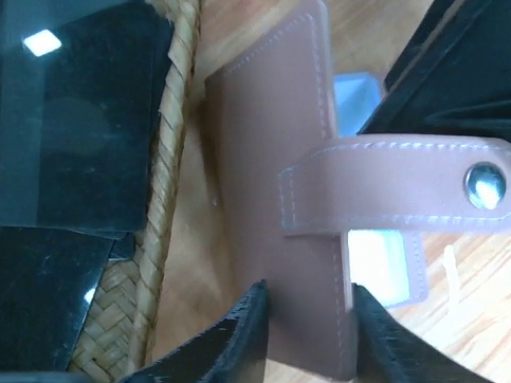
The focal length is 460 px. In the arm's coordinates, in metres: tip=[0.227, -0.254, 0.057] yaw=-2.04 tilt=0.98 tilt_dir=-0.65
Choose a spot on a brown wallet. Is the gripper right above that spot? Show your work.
Brown wallet: pixel (313, 185)
Spot straight below the gripper: (309, 293)
Error right in the image: about -0.010 m
Error up in the image: about 0.029 m
Image right, in the arm's axes = (cos(yaw), sin(yaw)) = (cos(-2.04), sin(-2.04)) = (-0.452, -0.892)
Image up, in the arm's axes = (-sin(yaw), cos(yaw)) = (0.892, -0.452)
Move = error right * image right + error up * image up = -0.010 * (-0.452, -0.892) + 0.029 * (0.892, -0.452) = (0.030, -0.004) m
New position = tip + move = (0.227, -0.254) + (0.030, -0.004) = (0.257, -0.258) m
Length of the move = sqrt(0.030^2 + (-0.004)^2) = 0.030 m
Lined up (within 0.02 m)? 0.030 >= 0.02, so no
